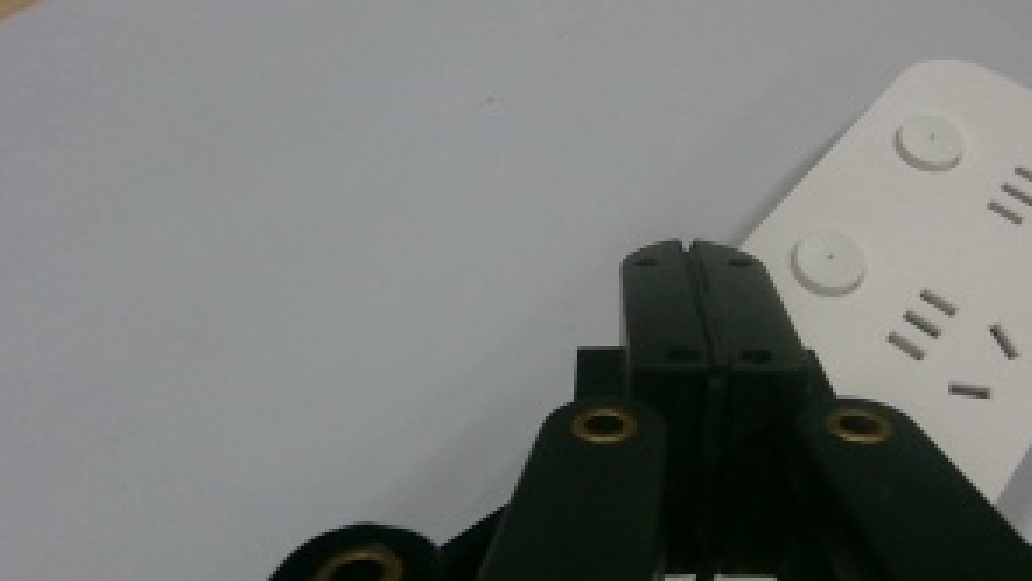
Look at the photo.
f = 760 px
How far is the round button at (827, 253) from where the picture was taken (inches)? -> 6.2 in.
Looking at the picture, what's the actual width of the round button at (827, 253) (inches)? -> 0.6 in.
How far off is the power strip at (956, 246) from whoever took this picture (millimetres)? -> 160 mm.
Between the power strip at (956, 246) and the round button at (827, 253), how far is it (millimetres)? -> 29 mm.
